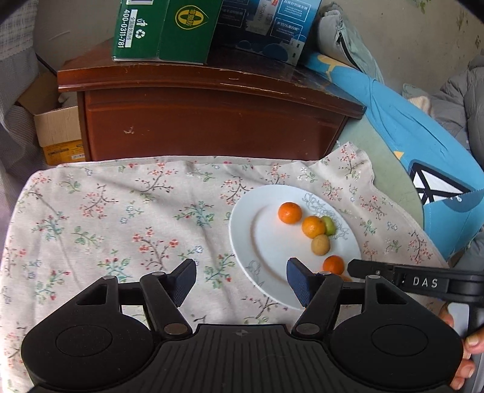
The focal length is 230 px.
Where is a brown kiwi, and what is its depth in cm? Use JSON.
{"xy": [320, 245], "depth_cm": 28.5}
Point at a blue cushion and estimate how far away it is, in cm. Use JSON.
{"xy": [424, 141], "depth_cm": 25.9}
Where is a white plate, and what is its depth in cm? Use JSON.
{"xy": [260, 229], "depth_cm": 30.0}
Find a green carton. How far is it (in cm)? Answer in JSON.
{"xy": [163, 27], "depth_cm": 17.3}
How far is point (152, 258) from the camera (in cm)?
23.4
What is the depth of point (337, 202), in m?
0.40
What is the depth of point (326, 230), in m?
0.32
